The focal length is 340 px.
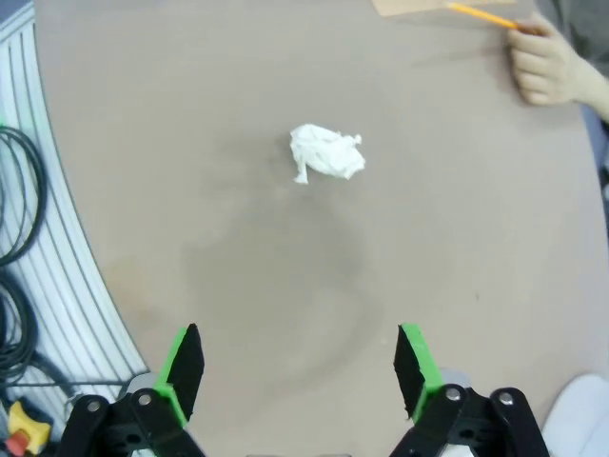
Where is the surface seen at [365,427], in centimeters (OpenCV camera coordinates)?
(6.7, 21.3, 34.3)

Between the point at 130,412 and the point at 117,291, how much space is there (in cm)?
24.8

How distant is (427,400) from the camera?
93mm

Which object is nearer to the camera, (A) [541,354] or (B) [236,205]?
(B) [236,205]

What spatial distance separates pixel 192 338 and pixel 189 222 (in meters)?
0.189

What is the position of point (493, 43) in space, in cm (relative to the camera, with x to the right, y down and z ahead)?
(21.3, -21.9, 30.9)

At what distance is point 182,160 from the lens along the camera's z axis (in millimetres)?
291

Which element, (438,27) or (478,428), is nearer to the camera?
(478,428)

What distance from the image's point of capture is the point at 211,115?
29.0cm

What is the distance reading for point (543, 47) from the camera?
26.3 centimetres

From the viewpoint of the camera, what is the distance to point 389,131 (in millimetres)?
309

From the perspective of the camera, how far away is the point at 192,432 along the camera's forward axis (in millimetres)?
323

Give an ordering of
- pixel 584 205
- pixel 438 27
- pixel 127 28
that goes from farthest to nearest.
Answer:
pixel 584 205 → pixel 438 27 → pixel 127 28

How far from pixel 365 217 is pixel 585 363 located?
1.438 ft

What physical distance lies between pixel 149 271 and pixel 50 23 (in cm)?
30.5

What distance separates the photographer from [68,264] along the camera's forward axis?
0.421 meters

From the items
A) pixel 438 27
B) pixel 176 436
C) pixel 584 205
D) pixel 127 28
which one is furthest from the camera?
pixel 584 205

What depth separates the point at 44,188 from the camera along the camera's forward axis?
0.400 metres

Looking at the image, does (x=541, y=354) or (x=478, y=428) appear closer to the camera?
(x=478, y=428)

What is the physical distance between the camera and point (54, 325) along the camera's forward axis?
0.428 m

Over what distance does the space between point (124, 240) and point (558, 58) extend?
0.481m

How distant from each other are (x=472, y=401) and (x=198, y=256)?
0.262m

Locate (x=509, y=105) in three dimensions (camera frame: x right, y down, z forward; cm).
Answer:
(22.7, -14.6, 31.9)
